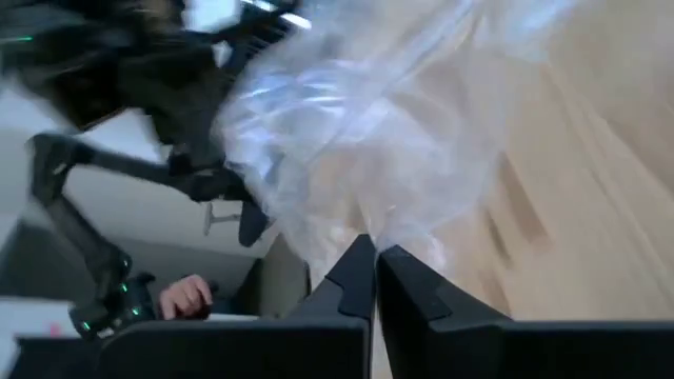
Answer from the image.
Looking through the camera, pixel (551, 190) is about 6.3 inches away.
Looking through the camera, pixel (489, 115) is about 8.1 inches away.
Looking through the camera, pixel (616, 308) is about 4.9 inches away.
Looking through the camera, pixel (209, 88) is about 8.9 inches away.
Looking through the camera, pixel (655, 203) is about 4.8 inches away.
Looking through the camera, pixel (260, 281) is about 123.5 inches away.
